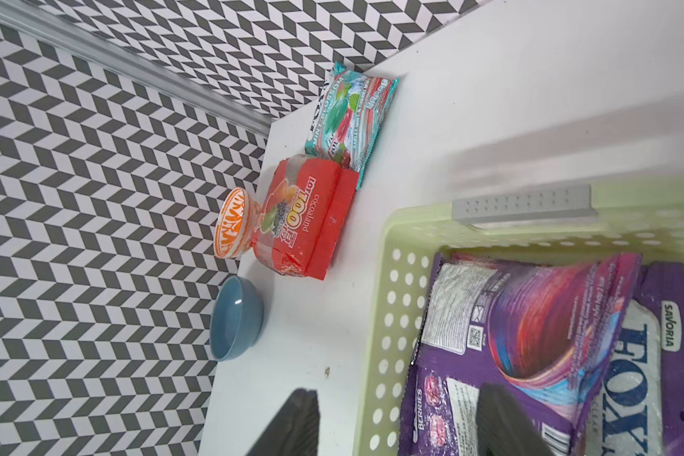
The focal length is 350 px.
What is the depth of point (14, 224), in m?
0.488
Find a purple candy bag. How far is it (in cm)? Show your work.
Location: (521, 324)
Edges: (421, 335), (599, 377)
Apparent size = sqrt((599 - 421)^2 + (377 - 335)^2) = 183 px
Real size ≈ 11.2 cm
Distance = focal length * real size / apparent size = 350 * 11.2 / 183 = 21.4 cm
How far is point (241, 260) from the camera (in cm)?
64.6
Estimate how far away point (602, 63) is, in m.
0.269
